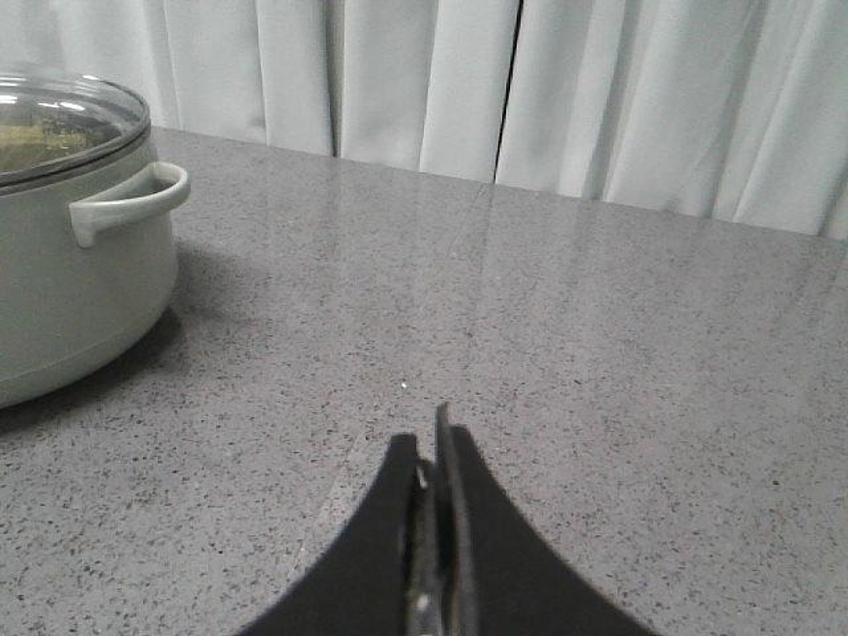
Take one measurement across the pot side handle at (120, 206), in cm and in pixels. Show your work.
Real size ≈ 6.9 cm
Edges: (73, 230), (188, 172)
Size in pixels = √((188 − 73)² + (230 − 172)²) = 129 px
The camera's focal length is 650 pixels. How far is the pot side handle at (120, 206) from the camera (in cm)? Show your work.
Distance = focal length × real size ÷ size in pixels = 650 × 6.9 ÷ 129 = 34.8 cm
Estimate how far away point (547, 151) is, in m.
0.730
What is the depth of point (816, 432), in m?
0.417
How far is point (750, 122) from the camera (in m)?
0.674
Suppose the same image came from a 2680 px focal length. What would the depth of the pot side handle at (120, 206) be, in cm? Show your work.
Distance = focal length × real size ÷ size in pixels = 2680 × 6.9 ÷ 129 = 143.3 cm
